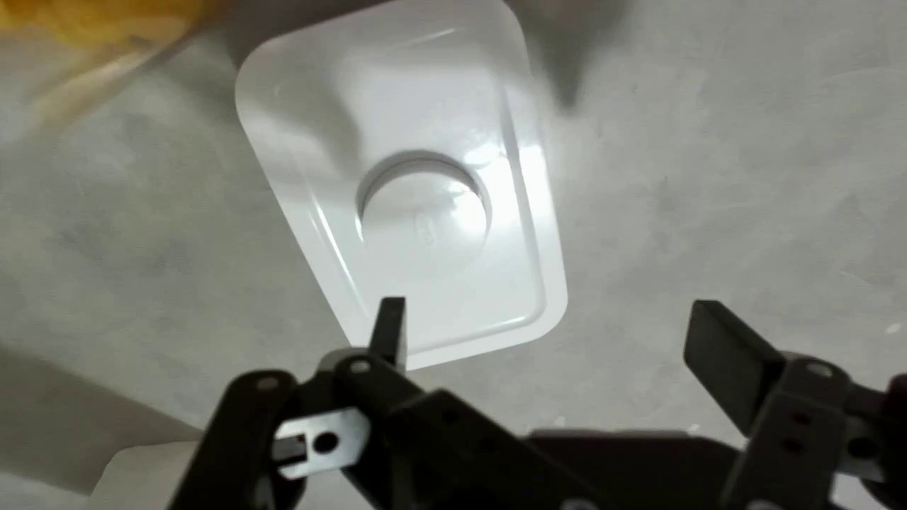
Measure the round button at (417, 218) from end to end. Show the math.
Physical size ≈ 4.9 cm
Endpoints: (362, 232), (482, 204)
Size in the image = √((482 - 362)² + (232 - 204)²) = 123 px
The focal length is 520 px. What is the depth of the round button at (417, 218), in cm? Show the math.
Distance = focal length · physical size / size in the image = 520 · 4.9 / 123 = 20.7 cm
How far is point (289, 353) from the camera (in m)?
0.29
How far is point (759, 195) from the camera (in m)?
0.26
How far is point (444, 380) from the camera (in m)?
0.31
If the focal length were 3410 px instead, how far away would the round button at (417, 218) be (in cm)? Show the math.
Distance = focal length · physical size / size in the image = 3410 · 4.9 / 123 = 135.8 cm
